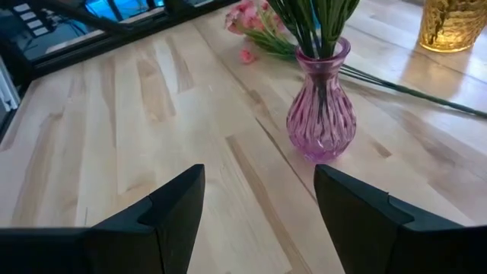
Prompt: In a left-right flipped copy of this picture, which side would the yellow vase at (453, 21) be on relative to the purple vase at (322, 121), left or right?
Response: Left.

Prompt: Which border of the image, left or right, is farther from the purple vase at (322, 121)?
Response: Left.

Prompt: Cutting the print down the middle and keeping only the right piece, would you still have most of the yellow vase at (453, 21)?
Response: Yes.

